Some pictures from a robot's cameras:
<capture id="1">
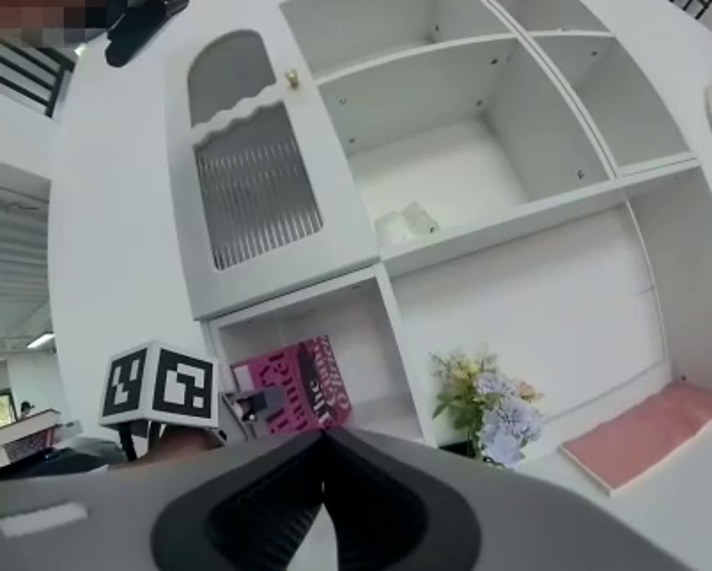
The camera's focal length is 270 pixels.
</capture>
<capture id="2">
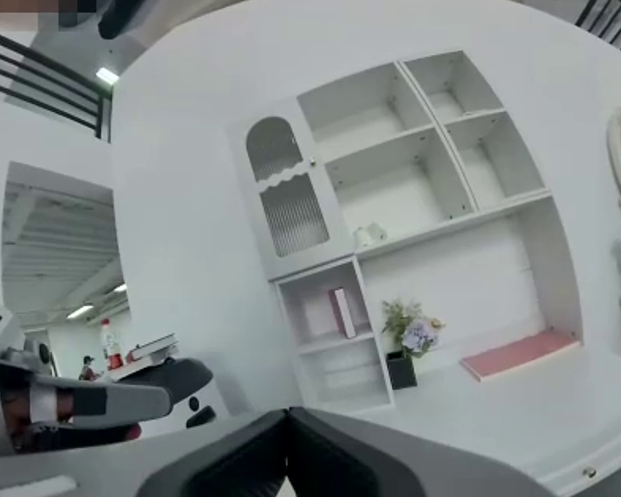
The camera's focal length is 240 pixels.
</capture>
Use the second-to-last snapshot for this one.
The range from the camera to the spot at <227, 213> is 0.382 meters.
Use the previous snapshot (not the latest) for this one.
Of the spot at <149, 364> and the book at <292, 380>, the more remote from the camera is the book at <292, 380>.
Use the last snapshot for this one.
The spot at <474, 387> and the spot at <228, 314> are 1.044 meters apart.
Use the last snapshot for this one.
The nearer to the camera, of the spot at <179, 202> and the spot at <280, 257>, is the spot at <280, 257>.
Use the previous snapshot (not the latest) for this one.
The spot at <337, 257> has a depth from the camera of 0.345 meters.
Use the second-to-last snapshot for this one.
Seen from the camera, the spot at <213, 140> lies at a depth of 0.403 meters.
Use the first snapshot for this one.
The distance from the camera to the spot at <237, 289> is 0.361 meters.
